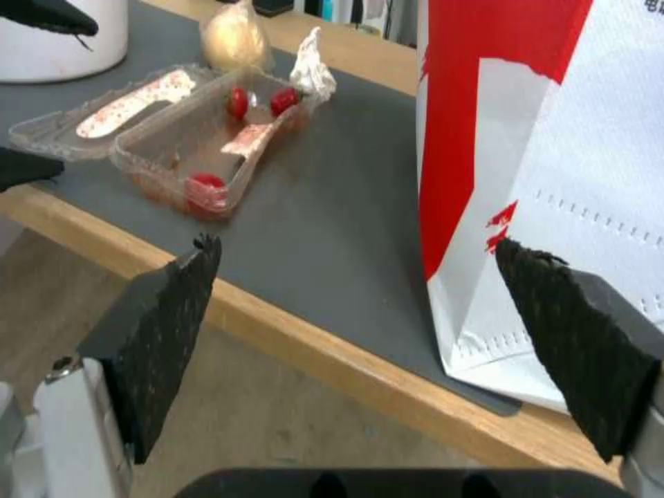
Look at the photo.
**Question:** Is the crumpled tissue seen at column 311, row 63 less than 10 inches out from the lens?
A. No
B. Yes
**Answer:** A

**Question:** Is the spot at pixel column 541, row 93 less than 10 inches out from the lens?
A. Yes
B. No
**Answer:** A

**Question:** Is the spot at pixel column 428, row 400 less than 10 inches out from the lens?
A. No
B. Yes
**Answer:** B

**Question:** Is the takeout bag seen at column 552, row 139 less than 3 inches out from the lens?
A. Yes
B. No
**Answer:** B

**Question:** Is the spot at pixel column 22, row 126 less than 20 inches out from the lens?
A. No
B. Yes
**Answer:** B

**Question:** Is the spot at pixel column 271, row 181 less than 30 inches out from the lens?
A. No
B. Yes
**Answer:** B

